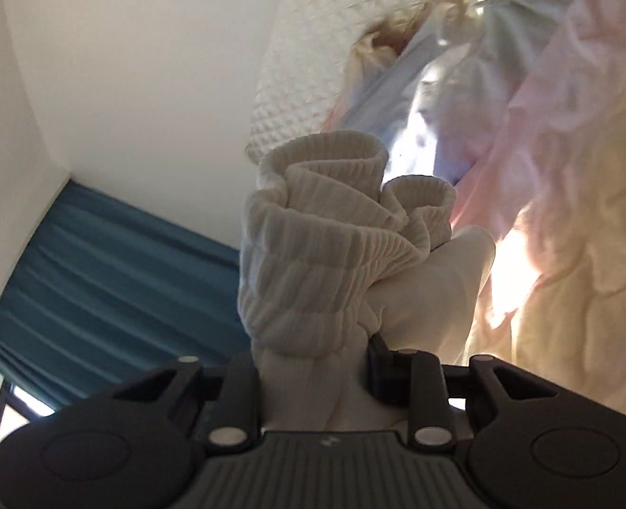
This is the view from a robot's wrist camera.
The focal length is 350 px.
**Question:** What distance separates the spot at [238, 190] from the spot at [57, 180], in m?
**Answer:** 1.42 m

**Question:** Is it the spot at [183, 259] or the spot at [238, 190] that's closer to the camera?
**Answer:** the spot at [238, 190]

**Question:** How far into the scene is the spot at [167, 121], counting from the camera, in m?
**Answer:** 1.32 m

**Question:** Say whether the spot at [129, 457] sits closer to the lens than the spot at [203, 252] does.
**Answer:** yes

